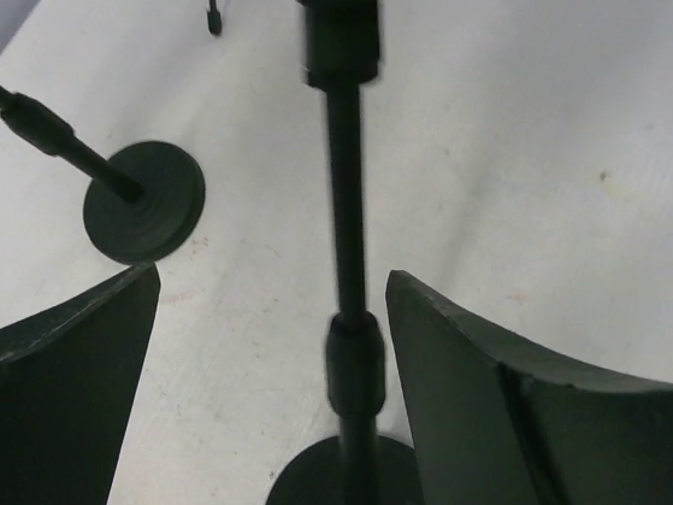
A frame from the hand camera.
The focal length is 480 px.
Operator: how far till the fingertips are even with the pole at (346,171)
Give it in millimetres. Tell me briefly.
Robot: The gripper's remaining advance to be level with the pole at (346,171) is 17 millimetres.
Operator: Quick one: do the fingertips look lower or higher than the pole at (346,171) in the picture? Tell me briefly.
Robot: In the picture, the fingertips appear lower than the pole at (346,171).
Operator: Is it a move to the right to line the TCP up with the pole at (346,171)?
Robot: Yes.
